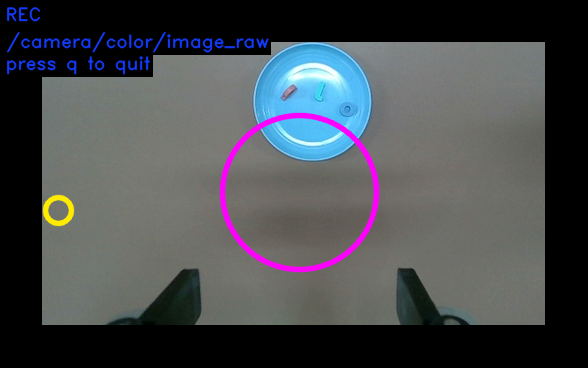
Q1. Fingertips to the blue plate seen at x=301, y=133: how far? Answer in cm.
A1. The straight-line distance between the gripper tips and the blue plate seen at x=301, y=133 is 43.6 centimetres.

